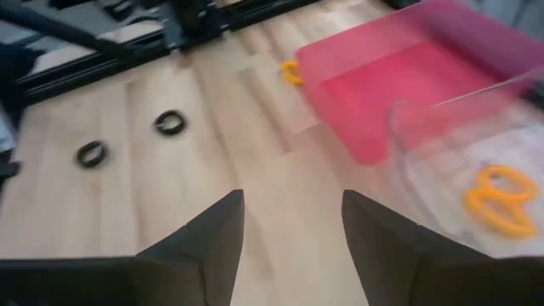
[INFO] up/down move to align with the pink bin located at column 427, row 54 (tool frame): up: 5.3 cm
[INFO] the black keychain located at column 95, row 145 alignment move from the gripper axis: left: 27.7 cm, then down: 7.8 cm
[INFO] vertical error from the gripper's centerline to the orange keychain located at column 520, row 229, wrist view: down: 10.4 cm
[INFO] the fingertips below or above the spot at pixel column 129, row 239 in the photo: above
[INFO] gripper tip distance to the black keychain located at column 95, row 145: 41.6 cm
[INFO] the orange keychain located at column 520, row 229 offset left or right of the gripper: right: 23.2 cm
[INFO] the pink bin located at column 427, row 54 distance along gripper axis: 36.3 cm
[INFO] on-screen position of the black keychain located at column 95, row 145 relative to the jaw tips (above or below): above
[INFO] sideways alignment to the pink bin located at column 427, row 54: right: 23.9 cm
